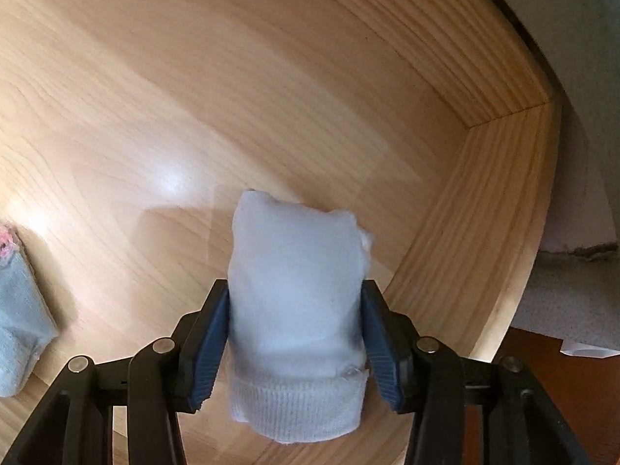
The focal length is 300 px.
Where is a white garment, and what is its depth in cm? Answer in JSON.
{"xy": [298, 265], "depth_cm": 9.1}
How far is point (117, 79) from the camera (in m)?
0.143
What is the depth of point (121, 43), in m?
0.143
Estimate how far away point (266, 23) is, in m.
0.162
